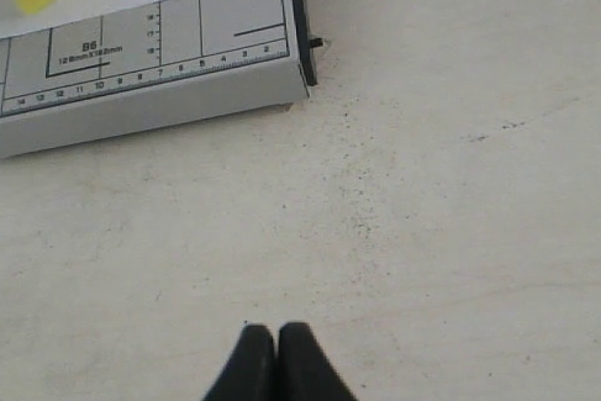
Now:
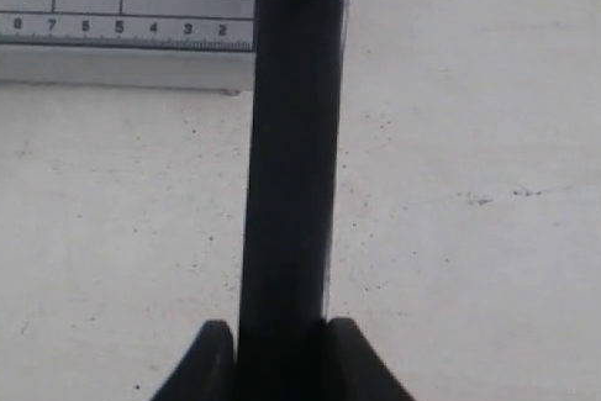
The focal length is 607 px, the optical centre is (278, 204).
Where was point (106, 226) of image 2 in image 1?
[208, 214]
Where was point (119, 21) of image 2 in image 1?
[201, 60]
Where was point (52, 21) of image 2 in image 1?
[160, 70]
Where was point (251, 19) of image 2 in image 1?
[283, 38]
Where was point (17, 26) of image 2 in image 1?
[139, 78]
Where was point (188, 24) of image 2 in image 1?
[244, 51]
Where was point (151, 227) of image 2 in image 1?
[240, 208]
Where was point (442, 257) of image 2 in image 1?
[459, 182]
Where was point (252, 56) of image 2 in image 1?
[288, 58]
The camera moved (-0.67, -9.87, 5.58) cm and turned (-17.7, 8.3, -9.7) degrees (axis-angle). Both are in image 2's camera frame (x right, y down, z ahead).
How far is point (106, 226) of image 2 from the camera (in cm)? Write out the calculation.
In image 1: (208, 214)
Lens distortion: small
Corrected for the turn = (208, 214) rotated by (17.7, -8.3, 9.7) degrees = (127, -2)
Disparity in y = -2 − 226 = -228 px
Pixels from centre = -2 − 204 = -206 px
Depth = (focal length × move down − pixels from centre × move ahead) / disparity = (607 × (-9.87) − (-206) × 5.58) / (-228) = (-5991.09 − (-1149.48)) / (-228) = -4841.61 / (-228) = 21.2 cm
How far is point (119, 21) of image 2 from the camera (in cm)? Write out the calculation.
In image 1: (201, 60)
Lens distortion: small
Corrected for the turn = (201, 60) rotated by (17.7, -8.3, 9.7) degrees = (139, -191)
Disparity in y = -191 − 21 = -212 px
Pixels from centre = -191 − 204 = -395 px
Depth = (focal length × move down − pixels from centre × move ahead) / disparity = (607 × (-9.87) − (-395) × 5.58) / (-212) = (-5991.09 − (-2204.1)) / (-212) = -3786.99 / (-212) = 17.9 cm
